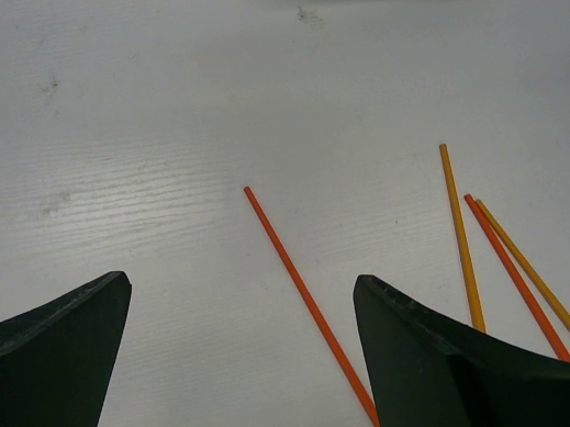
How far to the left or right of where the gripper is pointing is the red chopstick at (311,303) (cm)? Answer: right: 4.2 cm
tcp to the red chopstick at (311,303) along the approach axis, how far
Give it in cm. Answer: 6.7 cm
